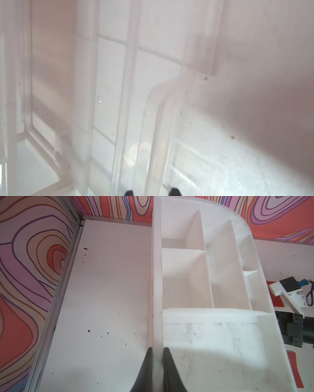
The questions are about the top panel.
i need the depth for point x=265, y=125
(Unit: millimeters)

Close to 107 mm.

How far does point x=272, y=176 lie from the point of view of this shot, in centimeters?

Roughly 10.9 cm from the viewpoint.

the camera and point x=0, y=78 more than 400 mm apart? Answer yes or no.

No.

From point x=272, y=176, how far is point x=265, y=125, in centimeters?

Around 2.3 cm.

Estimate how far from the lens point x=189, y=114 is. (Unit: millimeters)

Close to 134 mm.

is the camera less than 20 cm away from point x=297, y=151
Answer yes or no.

Yes.

